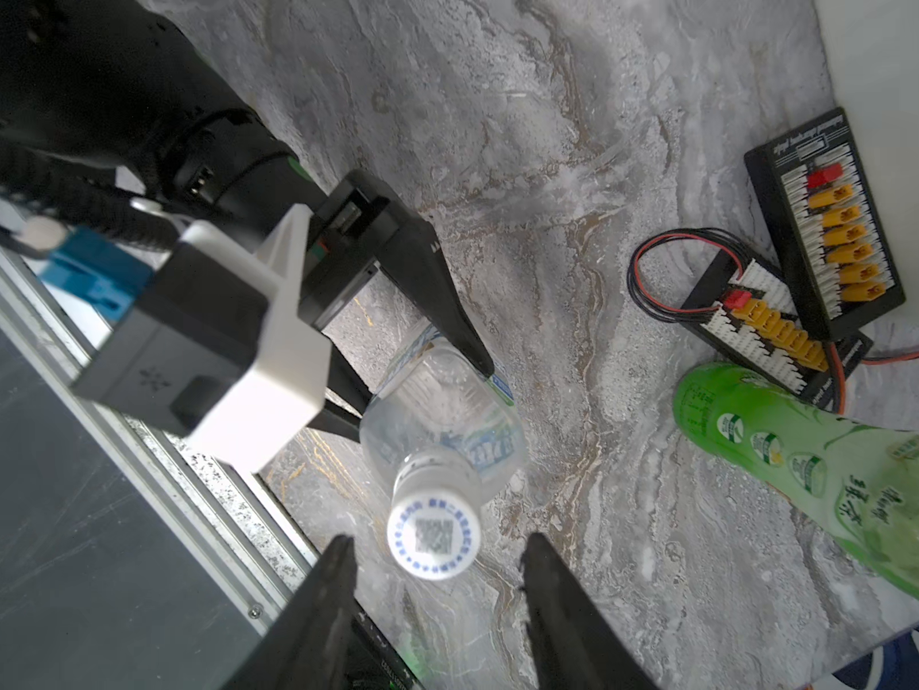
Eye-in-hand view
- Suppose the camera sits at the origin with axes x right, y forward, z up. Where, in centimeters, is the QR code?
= -0.2, 10.9, -5.1
